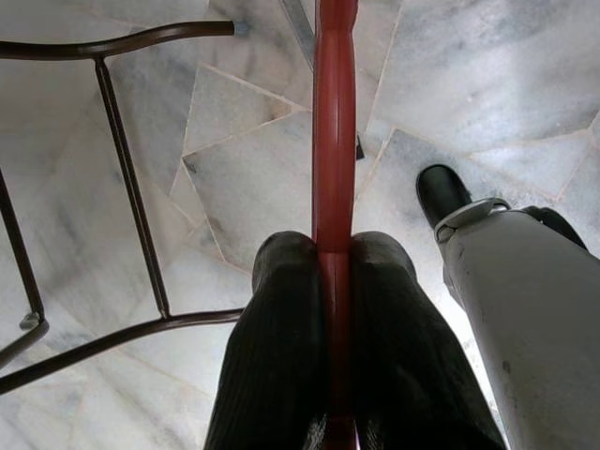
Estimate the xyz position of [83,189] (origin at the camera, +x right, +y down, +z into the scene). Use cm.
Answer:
(-43.5, -6.7, 73.5)

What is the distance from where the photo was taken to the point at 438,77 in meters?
0.57

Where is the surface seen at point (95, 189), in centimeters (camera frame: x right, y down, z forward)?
(-40.9, -6.6, 72.9)

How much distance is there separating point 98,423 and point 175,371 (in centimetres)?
24.9

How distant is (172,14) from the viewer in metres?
0.64

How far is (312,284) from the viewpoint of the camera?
0.07 meters

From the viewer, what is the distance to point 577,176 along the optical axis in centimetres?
55.5

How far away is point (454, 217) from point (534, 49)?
0.38 meters

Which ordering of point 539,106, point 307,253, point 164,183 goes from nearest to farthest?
point 307,253 → point 539,106 → point 164,183

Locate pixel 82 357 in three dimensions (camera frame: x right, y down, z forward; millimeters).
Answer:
(-312, 187, 522)

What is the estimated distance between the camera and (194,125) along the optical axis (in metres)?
0.66

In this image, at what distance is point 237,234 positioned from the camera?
680 mm

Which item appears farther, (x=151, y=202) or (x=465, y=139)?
(x=151, y=202)

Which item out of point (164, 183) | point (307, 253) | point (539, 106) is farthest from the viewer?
point (164, 183)

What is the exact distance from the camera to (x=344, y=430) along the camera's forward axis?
7.3 centimetres

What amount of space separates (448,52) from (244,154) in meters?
0.36

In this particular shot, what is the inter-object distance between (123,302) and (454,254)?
69.7 centimetres

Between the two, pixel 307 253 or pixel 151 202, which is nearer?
pixel 307 253

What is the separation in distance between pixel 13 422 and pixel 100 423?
253 millimetres

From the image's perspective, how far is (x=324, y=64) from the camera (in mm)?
85

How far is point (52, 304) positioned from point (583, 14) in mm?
1070

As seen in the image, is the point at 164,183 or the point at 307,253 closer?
the point at 307,253

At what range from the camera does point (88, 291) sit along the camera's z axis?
2.544 ft
